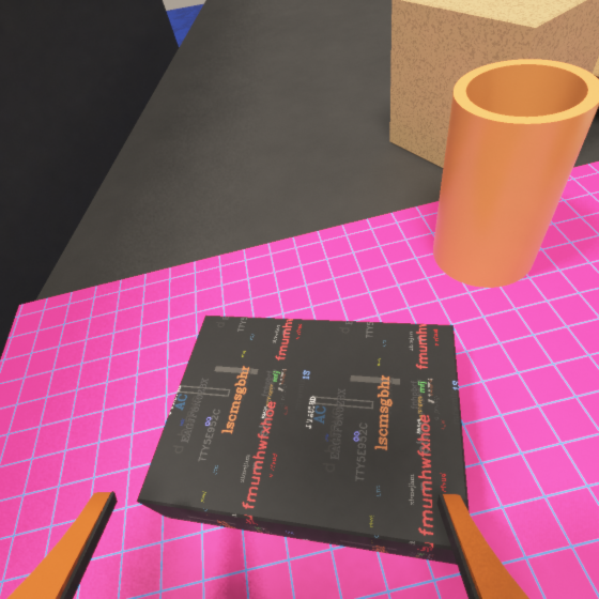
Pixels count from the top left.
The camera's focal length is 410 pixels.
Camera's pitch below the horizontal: 50°
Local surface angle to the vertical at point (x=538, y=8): 90°
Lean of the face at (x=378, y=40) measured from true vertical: 90°
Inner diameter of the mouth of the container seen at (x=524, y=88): 4.0 centimeters
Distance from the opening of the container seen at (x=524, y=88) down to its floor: 8.0 centimeters
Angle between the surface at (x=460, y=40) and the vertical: 0°
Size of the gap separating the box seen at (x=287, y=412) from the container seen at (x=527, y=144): 4.5 centimeters
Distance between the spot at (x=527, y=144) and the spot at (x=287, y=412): 12.6 centimeters
